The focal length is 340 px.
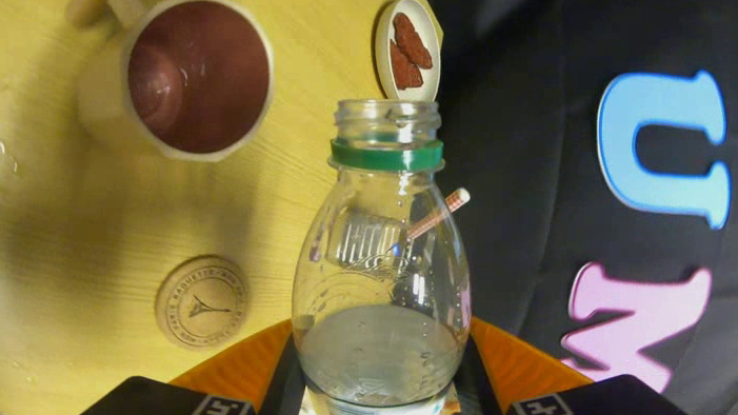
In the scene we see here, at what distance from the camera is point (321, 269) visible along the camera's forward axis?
10.1cm

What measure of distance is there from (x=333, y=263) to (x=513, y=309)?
1.833ft

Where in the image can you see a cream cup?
[192, 76]

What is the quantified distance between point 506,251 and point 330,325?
540 mm

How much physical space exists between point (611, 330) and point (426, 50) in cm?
66.3

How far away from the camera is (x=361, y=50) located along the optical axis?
0.407 metres

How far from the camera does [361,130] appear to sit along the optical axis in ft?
0.292

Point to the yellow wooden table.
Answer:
(18, 208)

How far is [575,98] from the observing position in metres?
0.545

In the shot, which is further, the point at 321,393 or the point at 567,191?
the point at 567,191

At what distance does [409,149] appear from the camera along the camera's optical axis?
8.8 cm

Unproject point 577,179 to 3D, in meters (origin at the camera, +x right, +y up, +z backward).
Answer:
(0.368, 0.050, -0.530)

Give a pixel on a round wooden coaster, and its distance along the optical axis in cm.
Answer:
(202, 301), 23.8 cm

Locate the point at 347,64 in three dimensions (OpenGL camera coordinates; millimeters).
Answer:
(-28, 199, -389)

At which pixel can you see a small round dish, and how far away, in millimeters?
(407,50), 478 millimeters

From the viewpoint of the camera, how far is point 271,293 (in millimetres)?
305

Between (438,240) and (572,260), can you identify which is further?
(572,260)

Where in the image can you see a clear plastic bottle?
(381, 281)

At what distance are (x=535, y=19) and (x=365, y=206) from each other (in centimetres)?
79.1

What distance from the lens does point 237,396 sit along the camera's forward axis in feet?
0.271

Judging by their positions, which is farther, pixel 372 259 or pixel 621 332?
pixel 621 332

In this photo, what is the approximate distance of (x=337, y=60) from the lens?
373 mm
